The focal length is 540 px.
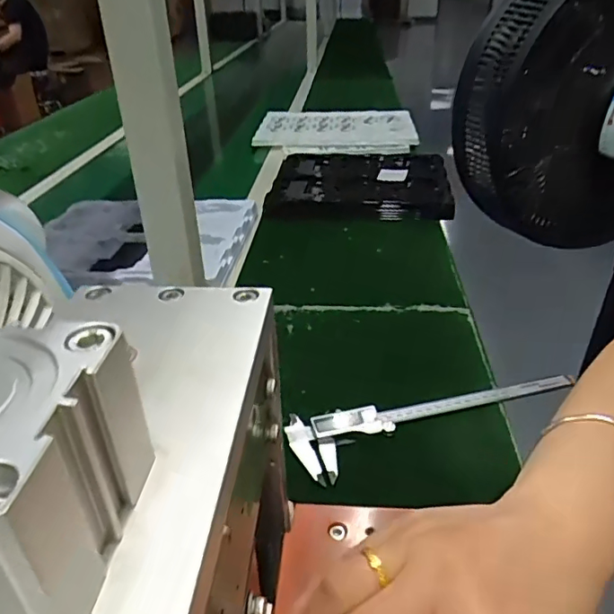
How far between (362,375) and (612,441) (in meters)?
0.365

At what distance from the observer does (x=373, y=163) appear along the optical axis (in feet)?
3.509

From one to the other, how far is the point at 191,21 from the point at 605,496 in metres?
2.330

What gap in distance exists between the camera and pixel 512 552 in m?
0.207

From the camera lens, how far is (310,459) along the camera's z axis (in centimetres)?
44.7

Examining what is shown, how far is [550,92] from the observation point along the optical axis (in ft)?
2.036

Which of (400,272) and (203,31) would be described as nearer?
(400,272)

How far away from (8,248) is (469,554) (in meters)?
0.333

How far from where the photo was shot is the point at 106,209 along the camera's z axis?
88.4 cm

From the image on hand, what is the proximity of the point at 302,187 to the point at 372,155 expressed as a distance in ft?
0.854

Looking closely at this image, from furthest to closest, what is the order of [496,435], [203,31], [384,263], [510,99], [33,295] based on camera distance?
[203,31] → [384,263] → [510,99] → [496,435] → [33,295]

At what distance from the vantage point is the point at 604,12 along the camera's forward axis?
0.526 metres

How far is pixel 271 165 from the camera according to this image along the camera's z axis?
44.68 inches

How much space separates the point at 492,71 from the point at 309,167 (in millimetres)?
508

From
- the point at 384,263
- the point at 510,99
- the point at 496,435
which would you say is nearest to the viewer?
the point at 496,435

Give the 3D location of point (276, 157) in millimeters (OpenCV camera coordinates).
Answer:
(-65, -322, 1158)

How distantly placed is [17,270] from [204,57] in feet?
6.929

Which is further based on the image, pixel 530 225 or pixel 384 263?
pixel 384 263

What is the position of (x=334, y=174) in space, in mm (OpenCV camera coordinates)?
(52, -250, 1013)

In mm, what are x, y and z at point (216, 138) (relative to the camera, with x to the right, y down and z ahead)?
(-415, -774, 2471)

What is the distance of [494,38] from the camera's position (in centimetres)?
55.5

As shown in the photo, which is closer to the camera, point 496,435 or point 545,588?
point 545,588

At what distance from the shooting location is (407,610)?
0.189 m
